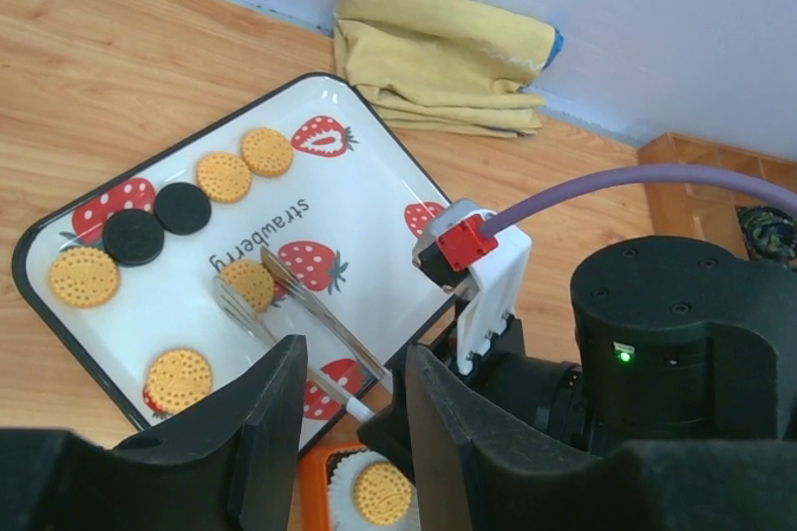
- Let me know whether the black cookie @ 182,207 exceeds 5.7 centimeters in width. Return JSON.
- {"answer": false}
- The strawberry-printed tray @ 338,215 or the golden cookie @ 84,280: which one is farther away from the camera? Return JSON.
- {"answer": "strawberry-printed tray"}
